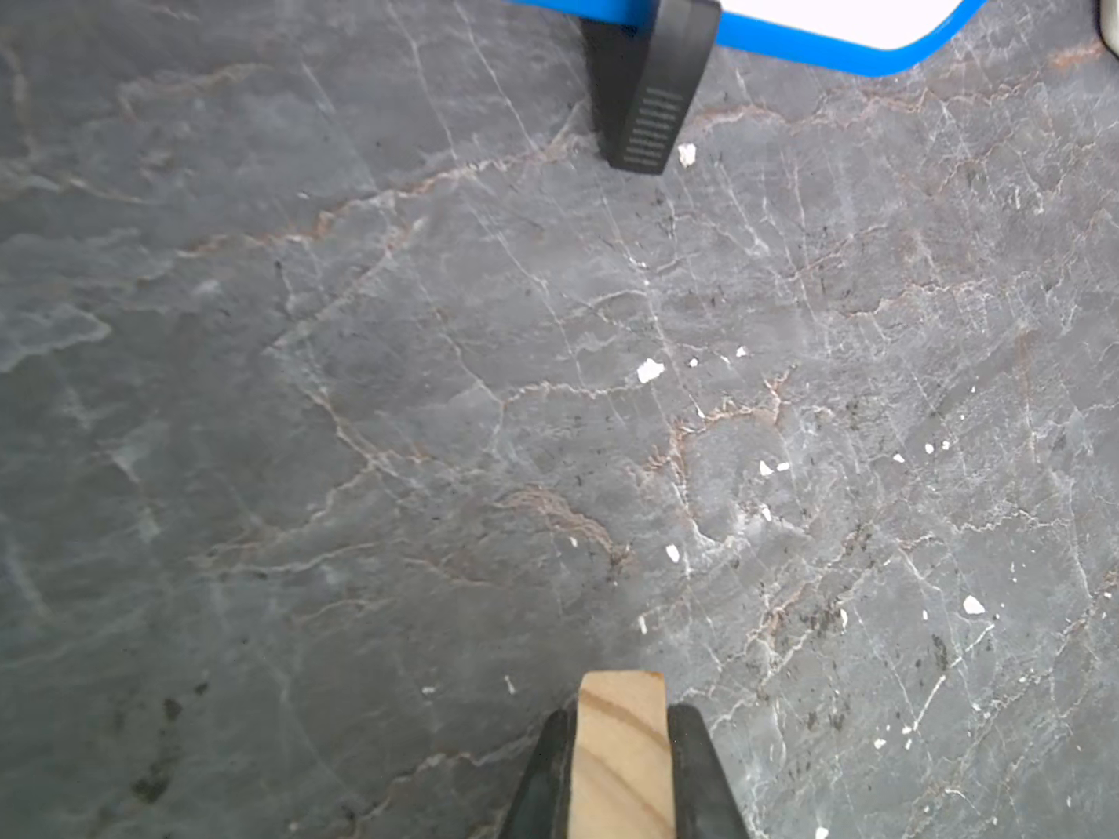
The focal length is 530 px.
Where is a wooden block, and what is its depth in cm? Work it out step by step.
Location: (623, 834)
Endpoints: (570, 806), (673, 806)
Apparent size = 673 - 570 = 103 px
Real size ≈ 1.3 cm
Depth = focal length · real size / apparent size = 530 · 1.3 / 103 = 6.7 cm
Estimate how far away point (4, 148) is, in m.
0.075
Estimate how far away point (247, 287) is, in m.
0.086
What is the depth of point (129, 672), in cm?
7.7
